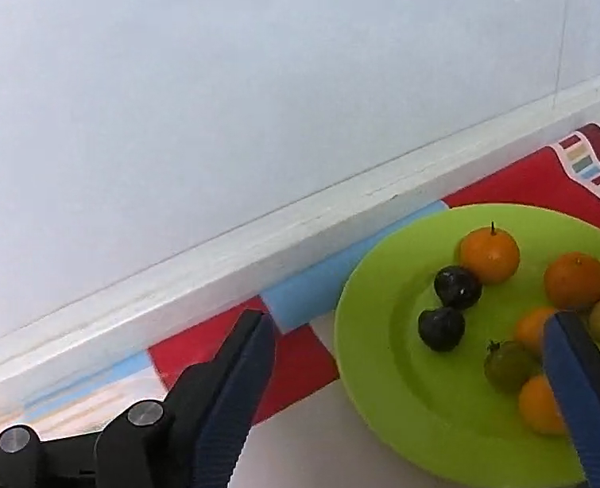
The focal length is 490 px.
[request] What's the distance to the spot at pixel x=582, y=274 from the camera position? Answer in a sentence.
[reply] By my estimate, the spot at pixel x=582, y=274 is 26.8 centimetres from the camera.
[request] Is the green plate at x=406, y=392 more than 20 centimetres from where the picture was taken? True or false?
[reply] True.
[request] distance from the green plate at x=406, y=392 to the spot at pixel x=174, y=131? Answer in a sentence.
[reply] As the crow flies, the green plate at x=406, y=392 to the spot at pixel x=174, y=131 is 19.2 centimetres.
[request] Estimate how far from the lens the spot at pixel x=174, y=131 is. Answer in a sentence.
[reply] The scene depth at the spot at pixel x=174, y=131 is 25.7 centimetres.
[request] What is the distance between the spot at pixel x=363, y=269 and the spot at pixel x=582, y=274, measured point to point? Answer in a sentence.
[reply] The distance separating the spot at pixel x=363, y=269 and the spot at pixel x=582, y=274 is roughly 14.3 centimetres.
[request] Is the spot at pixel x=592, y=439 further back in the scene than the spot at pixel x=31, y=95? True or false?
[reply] False.
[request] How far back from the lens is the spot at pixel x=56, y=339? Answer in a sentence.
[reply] From where the picture was taken, the spot at pixel x=56, y=339 is about 28.7 centimetres away.
